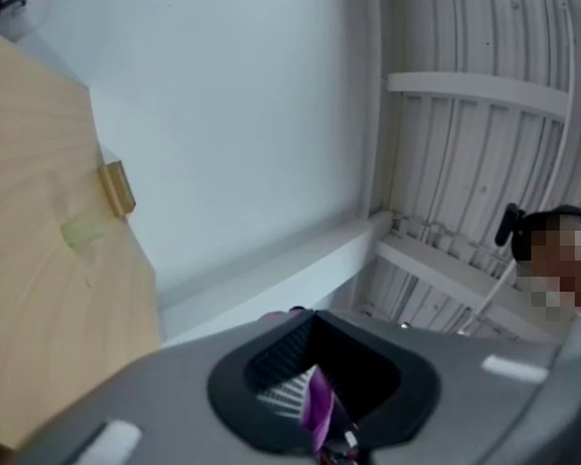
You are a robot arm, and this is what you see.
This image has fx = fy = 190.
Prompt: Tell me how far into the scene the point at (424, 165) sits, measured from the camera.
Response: 1.40 meters

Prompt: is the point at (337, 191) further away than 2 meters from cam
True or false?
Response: false

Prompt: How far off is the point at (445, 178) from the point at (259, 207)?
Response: 1.58 meters

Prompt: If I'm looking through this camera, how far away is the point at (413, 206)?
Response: 1.68 meters

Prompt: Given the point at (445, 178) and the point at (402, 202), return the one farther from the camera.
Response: the point at (402, 202)

